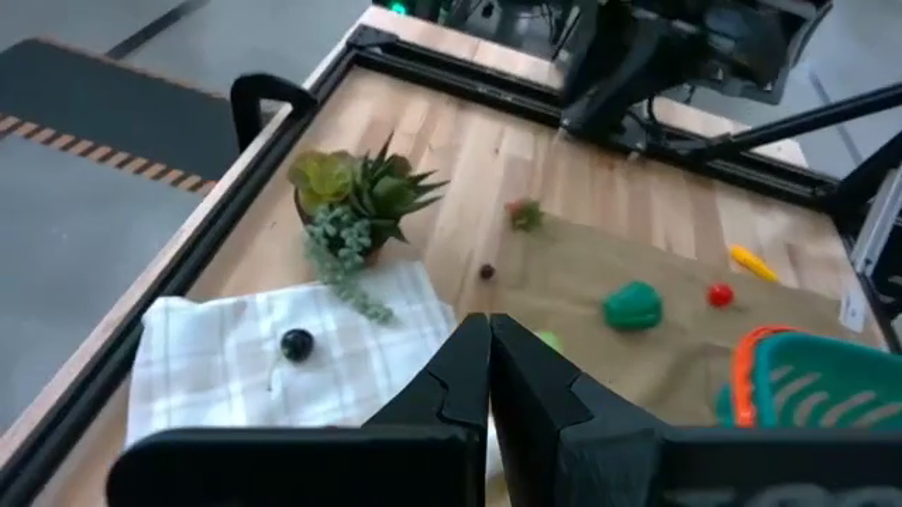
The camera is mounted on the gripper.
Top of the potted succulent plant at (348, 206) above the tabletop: 10 centimetres.
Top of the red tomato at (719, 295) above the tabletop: 2 centimetres.
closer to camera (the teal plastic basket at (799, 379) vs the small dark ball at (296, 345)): The small dark ball.
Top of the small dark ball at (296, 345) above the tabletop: 4 centimetres.
